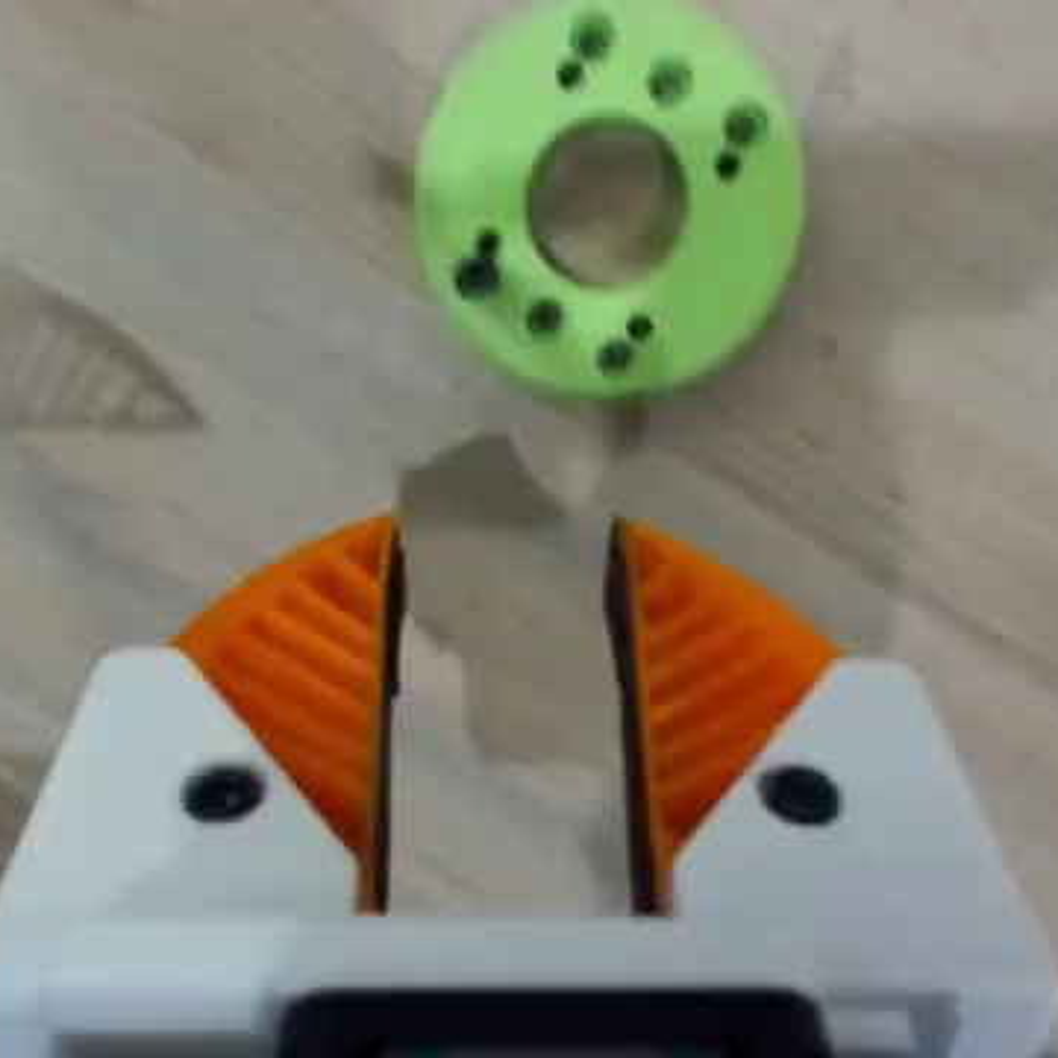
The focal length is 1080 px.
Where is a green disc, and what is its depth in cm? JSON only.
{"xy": [618, 60], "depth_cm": 23.7}
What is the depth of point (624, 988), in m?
0.105
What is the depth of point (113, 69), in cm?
26.5
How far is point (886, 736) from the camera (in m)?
0.135
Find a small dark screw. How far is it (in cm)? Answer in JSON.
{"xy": [227, 789], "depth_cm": 14.1}
